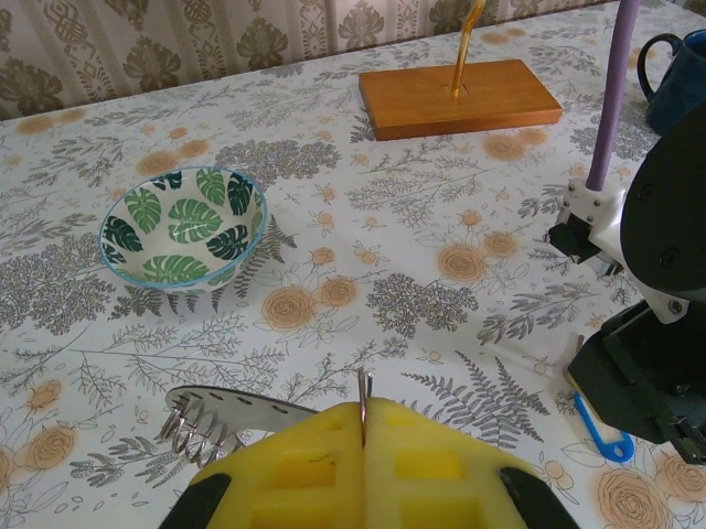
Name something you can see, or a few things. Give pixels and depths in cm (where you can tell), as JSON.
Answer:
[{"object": "white counter", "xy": [419, 237], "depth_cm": 37.9}, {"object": "green-leaf bowl", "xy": [182, 226], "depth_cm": 36.8}, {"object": "grey keyring", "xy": [210, 424]}]

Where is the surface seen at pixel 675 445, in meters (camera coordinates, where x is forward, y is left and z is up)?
(0.192, -0.144, -0.082)

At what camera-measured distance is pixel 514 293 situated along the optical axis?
34.0 cm

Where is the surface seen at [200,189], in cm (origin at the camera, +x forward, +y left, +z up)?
(36.1, 13.2, 6.4)

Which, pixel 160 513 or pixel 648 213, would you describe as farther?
pixel 160 513

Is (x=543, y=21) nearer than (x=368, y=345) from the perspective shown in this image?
No

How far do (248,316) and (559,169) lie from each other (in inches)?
13.33

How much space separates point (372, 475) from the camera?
0.205ft

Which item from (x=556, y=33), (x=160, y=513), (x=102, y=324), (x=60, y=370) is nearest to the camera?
(x=160, y=513)

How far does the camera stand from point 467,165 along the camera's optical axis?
44.1cm

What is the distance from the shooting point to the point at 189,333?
0.321 metres

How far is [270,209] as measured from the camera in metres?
0.403

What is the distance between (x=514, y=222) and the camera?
38.9 cm

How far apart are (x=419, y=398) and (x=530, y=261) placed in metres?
0.156

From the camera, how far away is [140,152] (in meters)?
0.462

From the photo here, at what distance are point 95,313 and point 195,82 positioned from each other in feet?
1.210

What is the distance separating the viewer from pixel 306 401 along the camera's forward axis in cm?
28.7

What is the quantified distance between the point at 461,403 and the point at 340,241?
0.168 meters
